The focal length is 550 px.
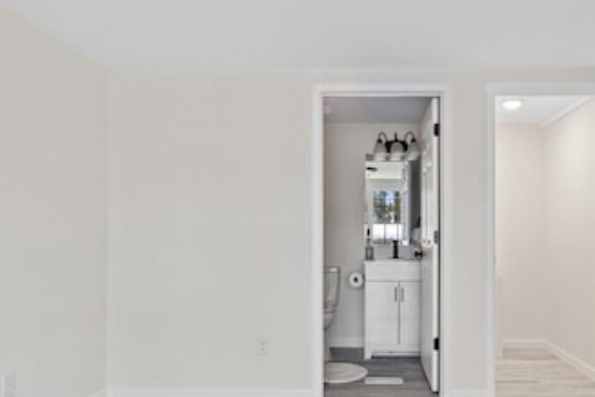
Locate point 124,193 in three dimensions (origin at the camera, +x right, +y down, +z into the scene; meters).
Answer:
(-1.11, -0.02, 3.83)

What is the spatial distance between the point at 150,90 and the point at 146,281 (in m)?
1.26

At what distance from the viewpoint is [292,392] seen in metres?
3.56

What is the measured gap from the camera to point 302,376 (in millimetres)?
3576

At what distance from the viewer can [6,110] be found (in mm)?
2843

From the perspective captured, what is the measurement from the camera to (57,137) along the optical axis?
128 inches

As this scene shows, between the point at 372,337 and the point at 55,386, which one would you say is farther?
the point at 372,337

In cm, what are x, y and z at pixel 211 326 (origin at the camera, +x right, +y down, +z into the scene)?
(-55, 86, 369)

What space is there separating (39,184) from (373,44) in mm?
1952

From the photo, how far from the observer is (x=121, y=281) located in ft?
12.4

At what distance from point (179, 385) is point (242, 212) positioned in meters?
1.21

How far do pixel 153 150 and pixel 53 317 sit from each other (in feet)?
4.04

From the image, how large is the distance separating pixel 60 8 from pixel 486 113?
8.10 feet

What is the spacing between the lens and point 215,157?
12.4 ft

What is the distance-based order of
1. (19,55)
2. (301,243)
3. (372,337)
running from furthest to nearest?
(372,337) > (301,243) > (19,55)

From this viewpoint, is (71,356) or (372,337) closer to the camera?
(71,356)

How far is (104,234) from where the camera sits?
12.4ft

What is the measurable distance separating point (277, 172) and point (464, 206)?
4.12ft

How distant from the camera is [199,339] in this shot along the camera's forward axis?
3688 millimetres

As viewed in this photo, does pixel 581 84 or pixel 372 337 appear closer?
pixel 581 84

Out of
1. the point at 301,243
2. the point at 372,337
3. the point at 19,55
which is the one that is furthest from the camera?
the point at 372,337

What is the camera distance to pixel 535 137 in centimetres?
518

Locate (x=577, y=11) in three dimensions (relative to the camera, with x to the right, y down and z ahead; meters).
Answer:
(1.36, -0.90, 2.56)
